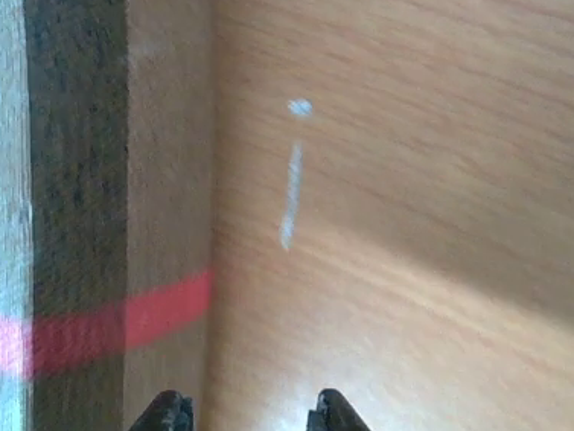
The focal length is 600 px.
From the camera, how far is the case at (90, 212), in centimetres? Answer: Approx. 9.7 centimetres
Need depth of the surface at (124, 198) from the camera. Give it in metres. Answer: Approx. 0.103 metres
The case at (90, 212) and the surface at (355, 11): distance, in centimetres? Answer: Approx. 6.8 centimetres
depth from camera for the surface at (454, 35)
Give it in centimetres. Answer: Approx. 11.8 centimetres
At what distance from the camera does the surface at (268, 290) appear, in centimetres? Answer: Approx. 13.8 centimetres
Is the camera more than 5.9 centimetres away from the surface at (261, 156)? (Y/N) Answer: Y
